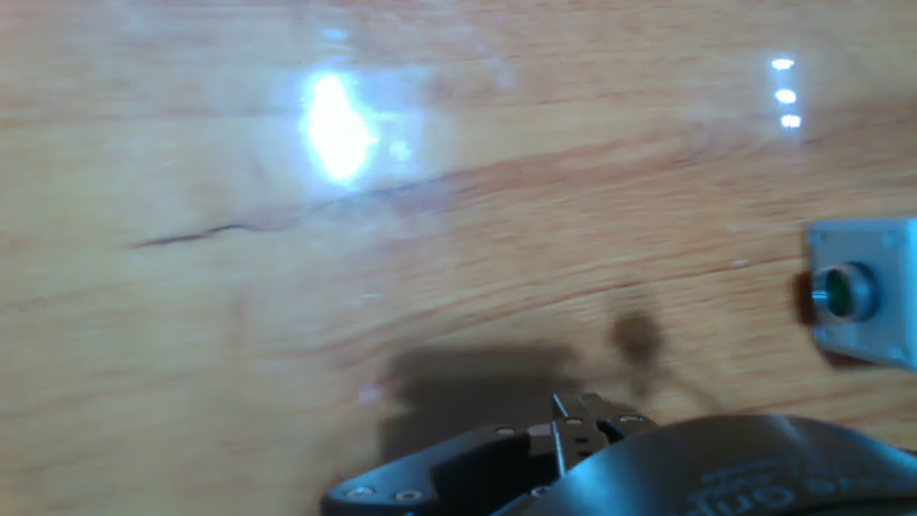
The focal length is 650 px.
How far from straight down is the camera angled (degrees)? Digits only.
9
